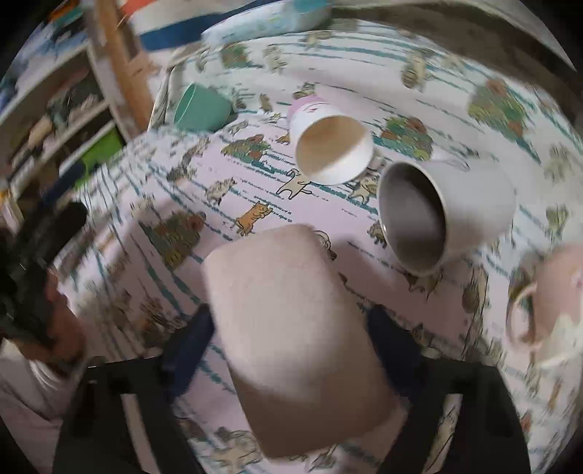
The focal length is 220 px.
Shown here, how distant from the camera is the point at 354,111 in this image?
24.8cm

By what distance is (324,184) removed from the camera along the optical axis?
22.3 centimetres

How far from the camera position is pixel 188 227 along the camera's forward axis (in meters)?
0.214

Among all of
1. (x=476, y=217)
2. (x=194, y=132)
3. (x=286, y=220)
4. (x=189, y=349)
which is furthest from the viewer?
(x=194, y=132)

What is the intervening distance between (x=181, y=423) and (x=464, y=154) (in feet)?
1.236

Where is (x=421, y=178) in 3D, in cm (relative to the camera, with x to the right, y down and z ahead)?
(10.7, -5.6, 15.7)

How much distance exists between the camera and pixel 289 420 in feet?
0.217

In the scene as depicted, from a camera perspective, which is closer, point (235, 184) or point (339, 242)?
point (339, 242)

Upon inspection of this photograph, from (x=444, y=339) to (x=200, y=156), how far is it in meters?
0.359

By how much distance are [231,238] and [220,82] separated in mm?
343

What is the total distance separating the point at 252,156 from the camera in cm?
27.1

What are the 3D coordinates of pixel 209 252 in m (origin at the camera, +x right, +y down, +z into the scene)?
(-0.074, 0.005, 0.193)

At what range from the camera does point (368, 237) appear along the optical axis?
184 millimetres

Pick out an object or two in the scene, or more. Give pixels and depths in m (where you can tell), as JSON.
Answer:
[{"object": "grey ceramic mug", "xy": [448, 215], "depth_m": 0.099}, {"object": "plain beige cylindrical cup", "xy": [292, 328], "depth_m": 0.085}, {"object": "mint-green plastic cup", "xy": [200, 108], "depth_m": 0.314}, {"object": "tabletop", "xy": [328, 44]}, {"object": "pale pink handled mug", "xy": [550, 299]}]

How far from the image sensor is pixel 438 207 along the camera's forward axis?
175 mm

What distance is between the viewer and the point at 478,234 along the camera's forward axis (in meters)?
0.115

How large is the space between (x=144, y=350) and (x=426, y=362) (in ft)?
0.643

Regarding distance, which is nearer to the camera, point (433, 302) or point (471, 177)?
point (471, 177)
